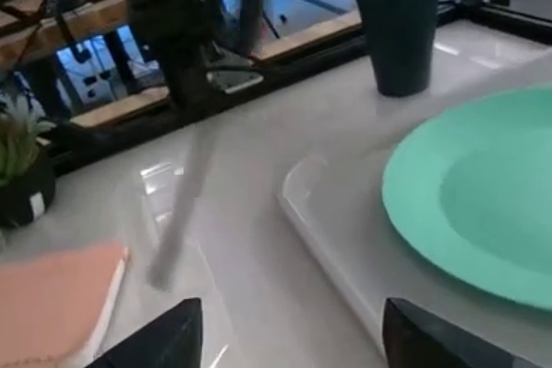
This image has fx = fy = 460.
Measured left/right from the fingertips, the plate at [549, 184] sits 19.2 cm right.
Looking down the gripper's axis, the fingertips are behind the plate by 21.7 cm.
